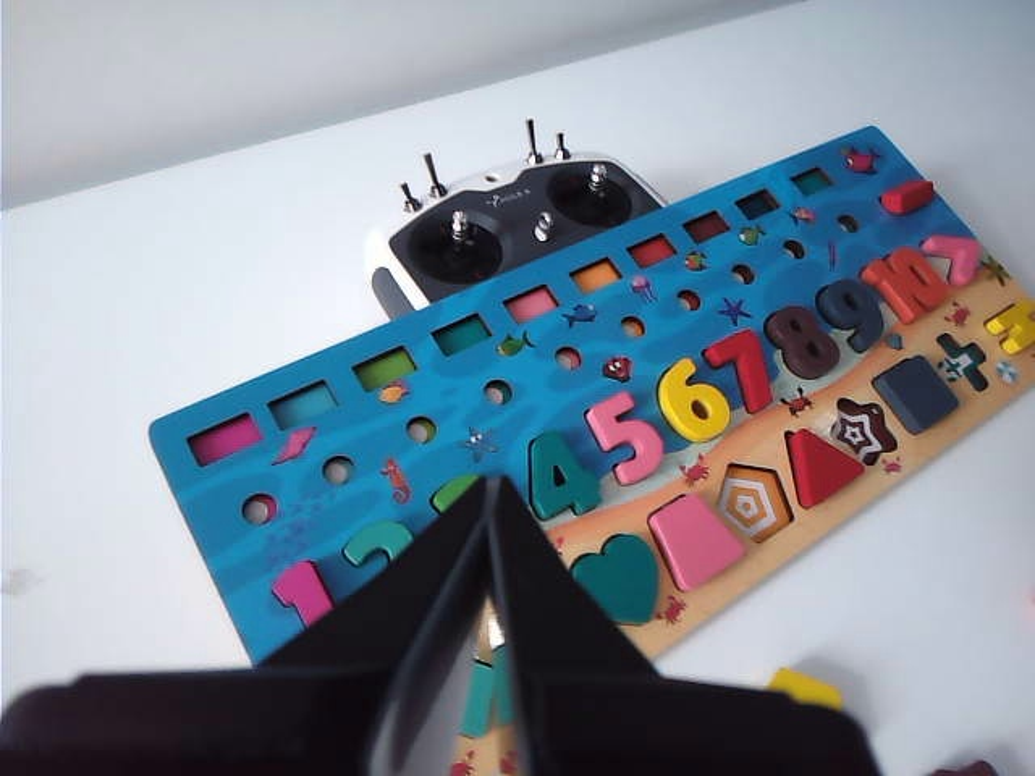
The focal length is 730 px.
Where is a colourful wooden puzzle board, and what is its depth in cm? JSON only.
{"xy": [479, 380], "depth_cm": 32.9}
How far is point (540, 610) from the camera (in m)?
0.076
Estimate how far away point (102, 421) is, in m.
0.338
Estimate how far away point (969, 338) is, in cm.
40.3
